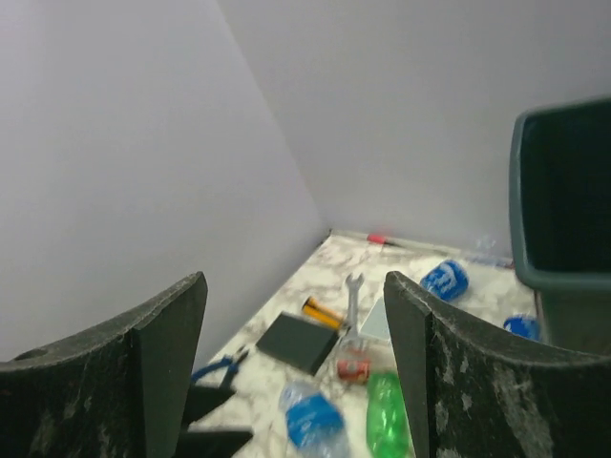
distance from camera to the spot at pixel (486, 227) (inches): 29.3
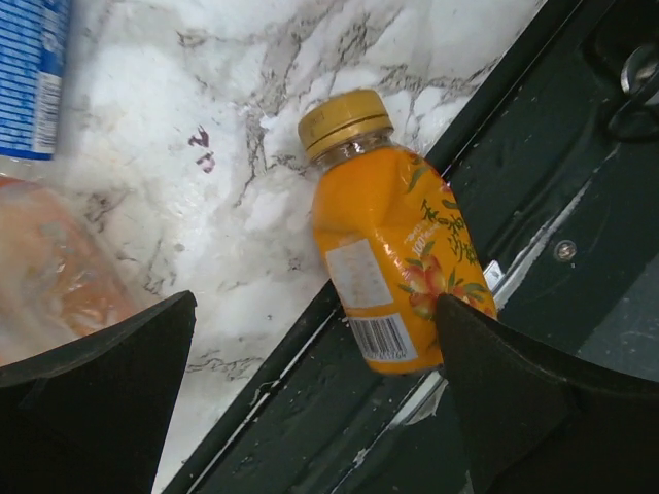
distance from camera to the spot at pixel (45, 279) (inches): 5.7
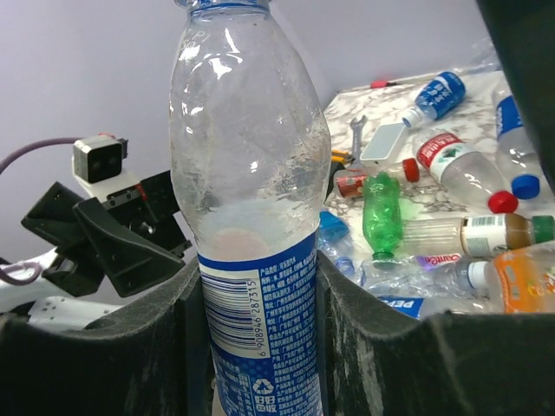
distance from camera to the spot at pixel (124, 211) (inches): 14.4
